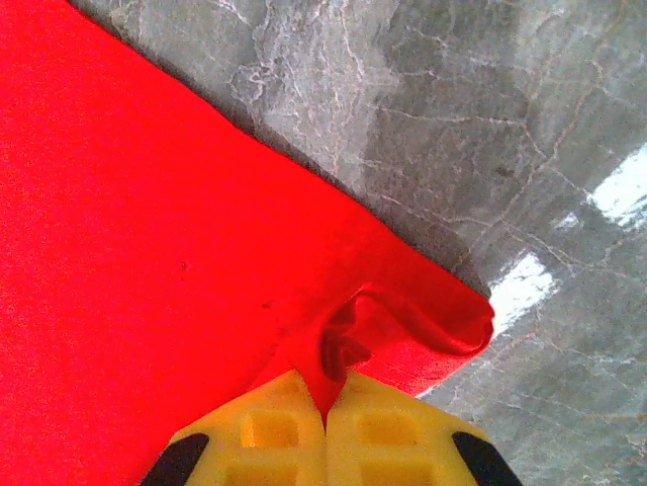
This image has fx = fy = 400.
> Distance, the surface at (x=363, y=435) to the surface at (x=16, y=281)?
Straight line: 16.6 cm.
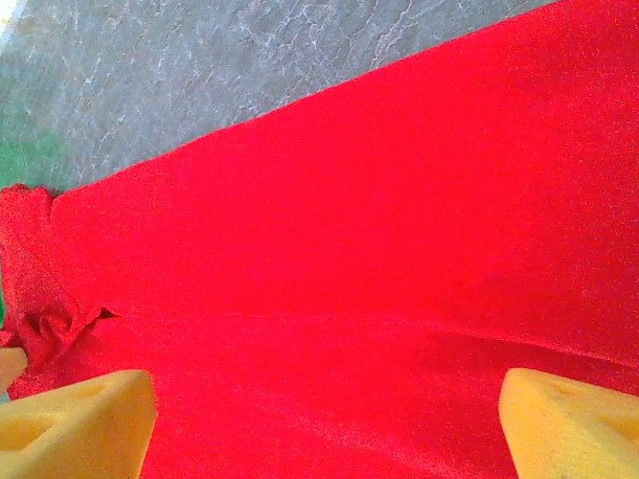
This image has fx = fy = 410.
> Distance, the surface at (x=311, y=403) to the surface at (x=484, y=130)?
Straight line: 14.1 cm.
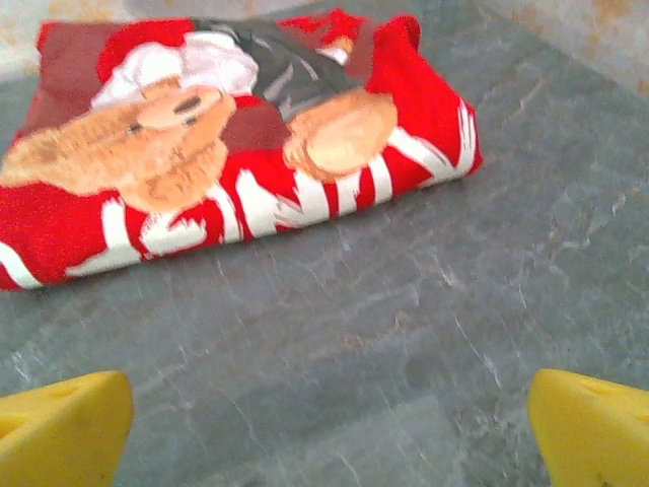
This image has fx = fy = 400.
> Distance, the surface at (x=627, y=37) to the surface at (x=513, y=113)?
Straight line: 11.4 cm.
